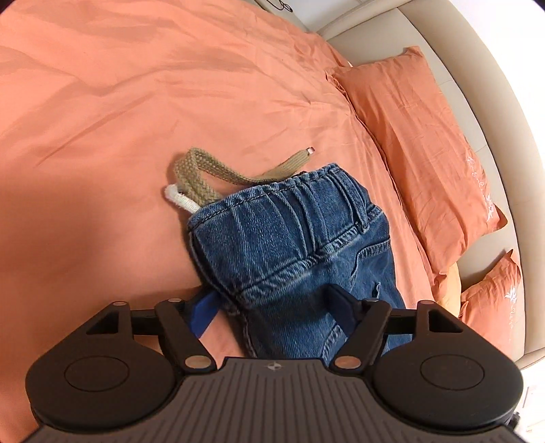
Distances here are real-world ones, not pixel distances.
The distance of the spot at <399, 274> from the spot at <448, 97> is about 75.1 cm.
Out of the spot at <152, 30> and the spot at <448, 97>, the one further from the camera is the spot at <448, 97>.
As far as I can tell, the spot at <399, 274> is 39.3 cm from the camera.
